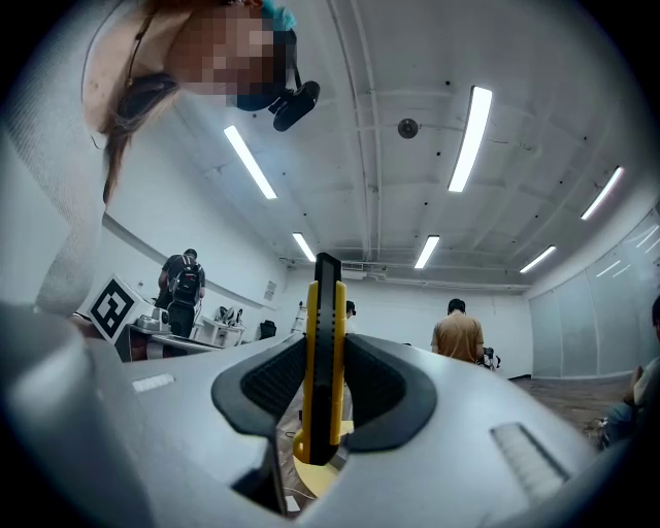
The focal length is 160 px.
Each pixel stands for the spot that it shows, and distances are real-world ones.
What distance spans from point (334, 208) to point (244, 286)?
265.5 cm

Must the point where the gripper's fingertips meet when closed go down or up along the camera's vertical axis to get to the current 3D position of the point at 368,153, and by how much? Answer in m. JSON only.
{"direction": "up", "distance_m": 1.512}

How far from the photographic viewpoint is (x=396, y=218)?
290.8 centimetres

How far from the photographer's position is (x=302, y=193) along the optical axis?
264.6cm

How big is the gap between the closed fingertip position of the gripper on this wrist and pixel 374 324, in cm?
401.2

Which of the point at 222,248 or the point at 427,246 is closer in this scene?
the point at 427,246

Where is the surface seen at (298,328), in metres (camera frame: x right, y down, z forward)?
(-0.802, 1.915, 4.026)

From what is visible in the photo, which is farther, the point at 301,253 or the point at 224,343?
the point at 301,253

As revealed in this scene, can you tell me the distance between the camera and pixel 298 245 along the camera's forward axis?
413.9 cm

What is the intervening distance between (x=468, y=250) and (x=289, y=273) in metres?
5.25

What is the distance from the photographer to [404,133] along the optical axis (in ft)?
3.48

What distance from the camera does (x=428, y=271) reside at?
3520 mm

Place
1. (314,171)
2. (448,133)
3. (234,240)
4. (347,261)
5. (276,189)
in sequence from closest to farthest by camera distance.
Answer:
(448,133) < (314,171) < (276,189) < (234,240) < (347,261)

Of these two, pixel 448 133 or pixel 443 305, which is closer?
pixel 448 133

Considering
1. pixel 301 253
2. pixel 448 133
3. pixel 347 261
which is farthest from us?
pixel 301 253

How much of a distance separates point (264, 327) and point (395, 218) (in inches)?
160.13

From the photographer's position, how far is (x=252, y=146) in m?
1.90

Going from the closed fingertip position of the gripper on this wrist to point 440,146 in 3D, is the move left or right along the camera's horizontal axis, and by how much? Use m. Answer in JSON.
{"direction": "right", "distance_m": 1.539}

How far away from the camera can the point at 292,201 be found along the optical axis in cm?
283.2

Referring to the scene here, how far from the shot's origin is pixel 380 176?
2.06 meters

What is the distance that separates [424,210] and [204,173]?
160.96 inches

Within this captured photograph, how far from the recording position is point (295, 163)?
2143 mm

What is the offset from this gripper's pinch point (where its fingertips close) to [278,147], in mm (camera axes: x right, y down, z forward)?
(-699, -1656, 1821)

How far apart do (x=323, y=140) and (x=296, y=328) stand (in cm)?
424.4

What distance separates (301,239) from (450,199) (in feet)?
9.29

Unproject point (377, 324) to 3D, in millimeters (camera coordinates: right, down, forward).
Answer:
(1237, 1624, 3585)

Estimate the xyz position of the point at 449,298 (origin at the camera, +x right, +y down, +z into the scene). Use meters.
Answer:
(3.083, 1.016, 3.320)
